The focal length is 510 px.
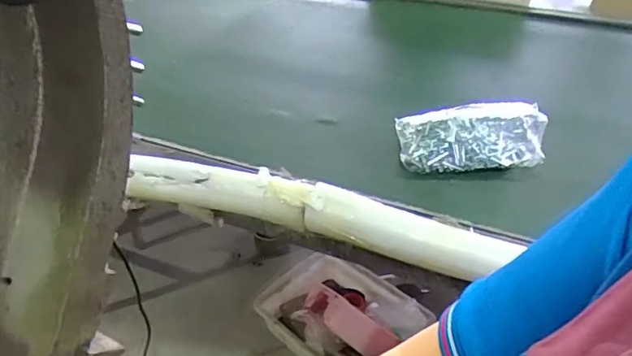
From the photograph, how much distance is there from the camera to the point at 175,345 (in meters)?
1.697

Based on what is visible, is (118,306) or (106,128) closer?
(106,128)

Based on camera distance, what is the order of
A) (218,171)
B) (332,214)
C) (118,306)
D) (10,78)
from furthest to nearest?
(118,306) > (218,171) > (332,214) > (10,78)

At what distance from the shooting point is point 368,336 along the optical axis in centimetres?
156.8

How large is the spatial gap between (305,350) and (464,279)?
90.7 centimetres

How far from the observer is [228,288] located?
1870 mm

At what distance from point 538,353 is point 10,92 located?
0.796ft

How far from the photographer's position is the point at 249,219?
90.6 centimetres

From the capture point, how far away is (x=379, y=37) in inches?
62.39

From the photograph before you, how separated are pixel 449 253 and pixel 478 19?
1141mm

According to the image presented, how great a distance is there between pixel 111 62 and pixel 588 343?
21.6cm

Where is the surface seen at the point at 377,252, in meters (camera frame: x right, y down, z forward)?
(0.097, 0.118, 0.812)

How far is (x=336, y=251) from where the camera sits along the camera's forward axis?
0.881 m

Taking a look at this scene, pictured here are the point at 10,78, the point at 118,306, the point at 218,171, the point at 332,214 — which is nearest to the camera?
the point at 10,78

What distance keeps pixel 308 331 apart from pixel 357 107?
71.6cm

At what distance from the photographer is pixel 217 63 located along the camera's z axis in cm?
105.0

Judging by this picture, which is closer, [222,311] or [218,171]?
[218,171]

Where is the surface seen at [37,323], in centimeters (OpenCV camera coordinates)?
(-10.4, 5.4, 19.2)

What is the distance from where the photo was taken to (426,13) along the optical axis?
169.6 cm

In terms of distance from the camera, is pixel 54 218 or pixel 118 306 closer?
pixel 54 218

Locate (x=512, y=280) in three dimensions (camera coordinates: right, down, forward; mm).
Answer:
(117, 61, 305)

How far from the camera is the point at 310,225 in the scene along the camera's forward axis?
33.28 inches

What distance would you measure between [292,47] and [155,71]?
378 millimetres
